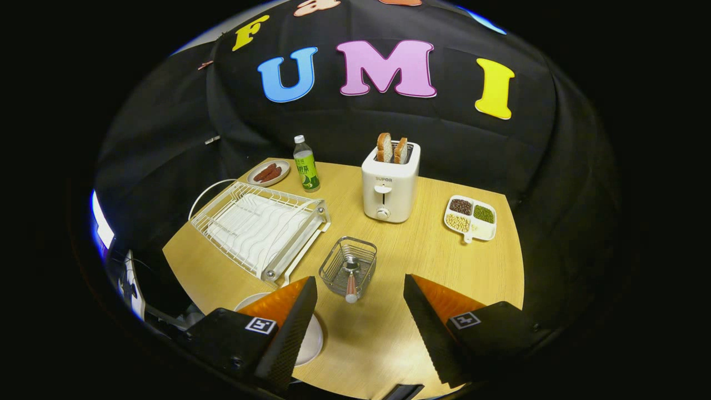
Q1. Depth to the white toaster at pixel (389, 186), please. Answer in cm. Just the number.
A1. 37.5

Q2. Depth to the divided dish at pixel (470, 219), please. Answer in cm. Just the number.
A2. 40.0

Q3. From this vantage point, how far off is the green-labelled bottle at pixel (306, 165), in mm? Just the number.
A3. 517

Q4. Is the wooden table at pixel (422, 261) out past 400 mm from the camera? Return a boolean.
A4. False

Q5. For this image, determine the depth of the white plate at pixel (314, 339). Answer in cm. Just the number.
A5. 22.1

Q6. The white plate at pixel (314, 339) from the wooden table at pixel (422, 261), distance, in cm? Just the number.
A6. 27.4

